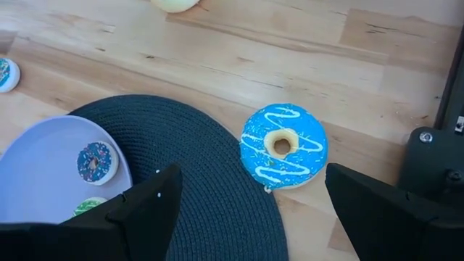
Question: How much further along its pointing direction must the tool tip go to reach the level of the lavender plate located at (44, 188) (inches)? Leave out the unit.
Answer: 5.9

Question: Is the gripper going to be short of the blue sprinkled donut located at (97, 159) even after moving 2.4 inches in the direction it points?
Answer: Yes.

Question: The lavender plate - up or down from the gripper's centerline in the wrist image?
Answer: down

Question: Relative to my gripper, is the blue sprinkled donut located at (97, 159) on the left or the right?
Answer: left

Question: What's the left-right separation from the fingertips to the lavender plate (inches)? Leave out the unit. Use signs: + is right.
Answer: -9.6

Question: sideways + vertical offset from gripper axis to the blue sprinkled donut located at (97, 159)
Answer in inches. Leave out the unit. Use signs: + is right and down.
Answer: (-6.4, 2.6)

